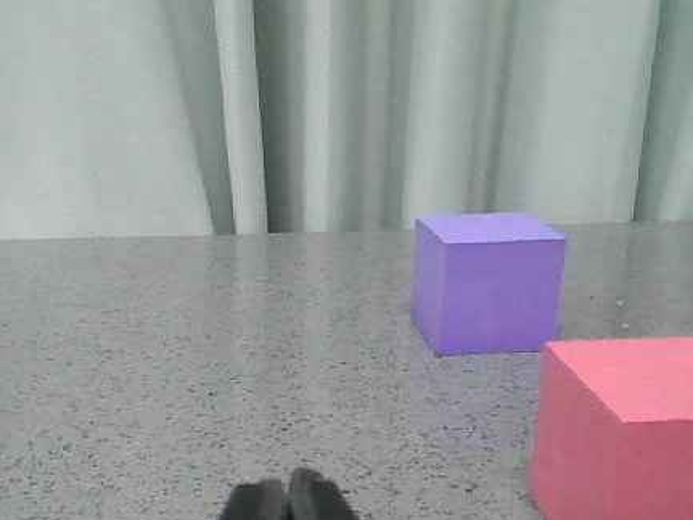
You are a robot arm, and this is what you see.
the purple cube at 489,280 measured width (centimetres):
8
closer to camera (the purple cube at 489,280 vs the pink-red cube at 668,459):
pink-red cube
